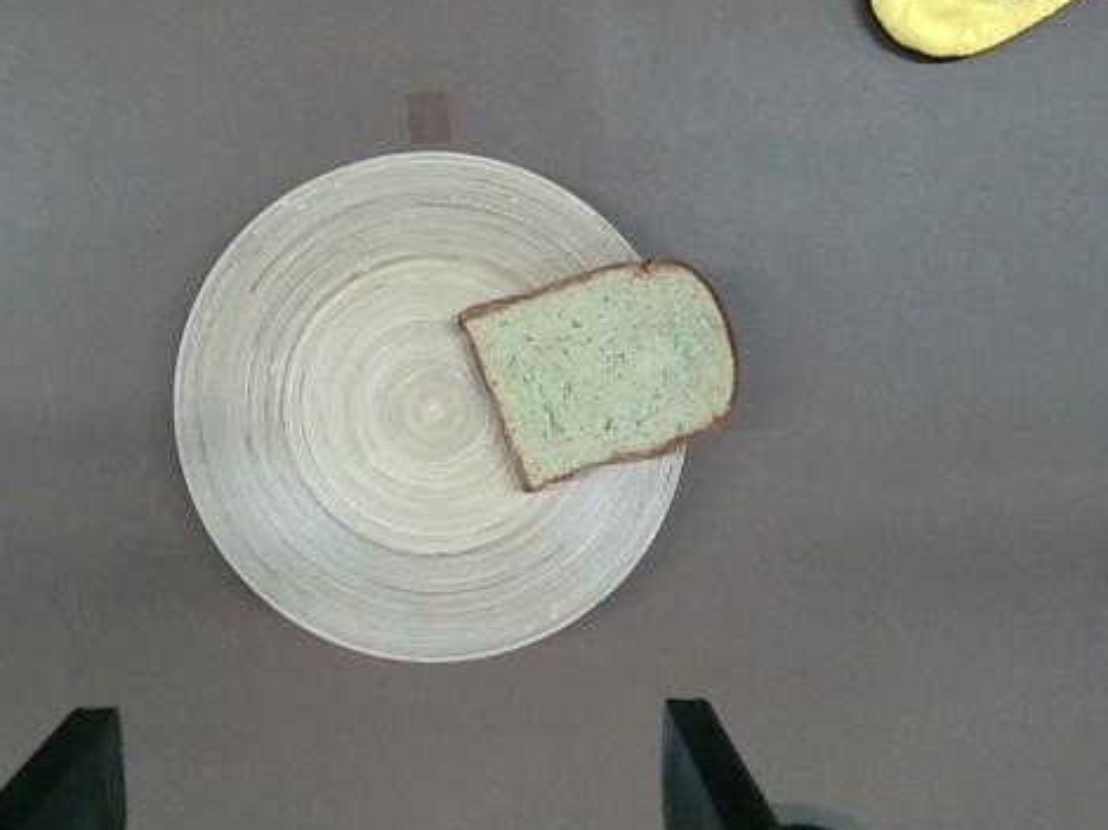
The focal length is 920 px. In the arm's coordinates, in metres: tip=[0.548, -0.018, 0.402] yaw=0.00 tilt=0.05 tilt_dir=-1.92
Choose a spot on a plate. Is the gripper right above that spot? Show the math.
Plate: at (345, 460)
Spot straight below the gripper: (449, 391)
Offset right in the image ≈ -0.065 m
Offset up in the image ≈ -0.042 m
Image right, in the arm's axes = (cos(yaw), sin(yaw)) = (cos(0.00), sin(0.00)) = (1.000, 0.000)
Image up, in the arm's axes = (-sin(yaw), cos(yaw)) = (0.000, 1.000)
Move = offset right × image right + offset up × image up = -0.065 × (1.000, 0.000) + (-0.042) × (0.000, 1.000) = (-0.065, -0.042) m
Target = tip + move = (0.548, -0.018) + (-0.065, -0.042) = (0.483, -0.060) m
Length of the move = √((-0.065)² + (-0.042)²) = 0.077 m
Lined up (within 0.02 m)? 0.077 ≥ 0.02, so no
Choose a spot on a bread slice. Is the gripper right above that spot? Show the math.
Bread slice: at (607, 364)
Spot straight below the gripper: (449, 391)
Offset right in the image ≈ 0.091 m
Offset up in the image ≈ 0.021 m
Image right, in the arm's axes = (cos(yaw), sin(yaw)) = (cos(0.00), sin(0.00)) = (1.000, 0.000)
Image up, in the arm's axes = (-sin(yaw), cos(yaw)) = (0.000, 1.000)
Move = offset right × image right + offset up × image up = 0.091 × (1.000, 0.000) + 0.021 × (0.000, 1.000) = (0.091, 0.021) m
Target = tip + move = (0.548, -0.018) + (0.091, 0.021) = (0.639, 0.003) m
Length of the move = √(0.091² + 0.021²) = 0.093 m
Lined up (within 0.02 m)? 0.093 ≥ 0.02, so no
